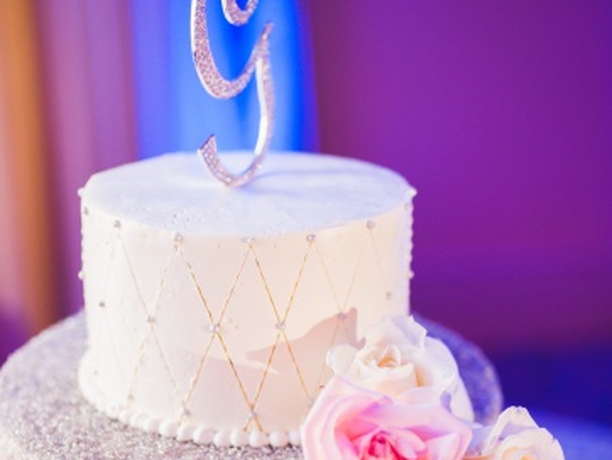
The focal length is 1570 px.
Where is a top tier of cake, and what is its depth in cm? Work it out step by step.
Pixel: (235, 290)
Edge pixels: (80, 371), (411, 205)
Size in the image = sqrt((411 - 80)^2 + (371 - 205)^2) = 370 px
Physical size: about 16.9 cm
Depth = focal length * physical size / size in the image = 1570 * 16.9 / 370 = 71.7 cm
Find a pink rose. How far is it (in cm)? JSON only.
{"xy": [384, 455], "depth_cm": 61.2}
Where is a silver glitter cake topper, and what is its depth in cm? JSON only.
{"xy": [252, 63], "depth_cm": 77.8}
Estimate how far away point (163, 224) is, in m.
0.712
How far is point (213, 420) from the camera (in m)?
0.724
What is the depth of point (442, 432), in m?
0.621
